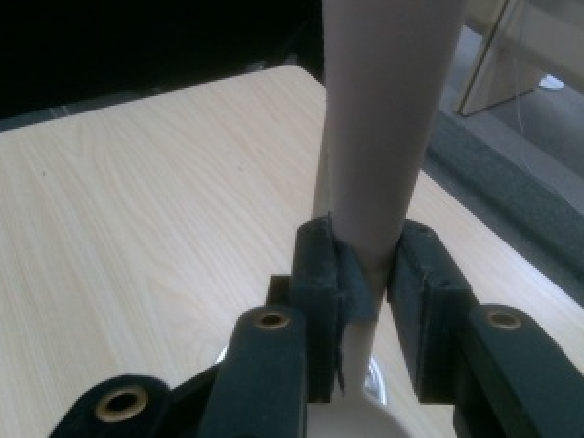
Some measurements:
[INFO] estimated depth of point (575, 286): 1334 mm
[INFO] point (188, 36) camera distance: 805 mm
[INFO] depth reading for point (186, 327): 381 mm
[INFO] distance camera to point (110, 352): 362 mm
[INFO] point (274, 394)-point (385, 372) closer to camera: point (274, 394)
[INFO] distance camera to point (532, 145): 1822 mm
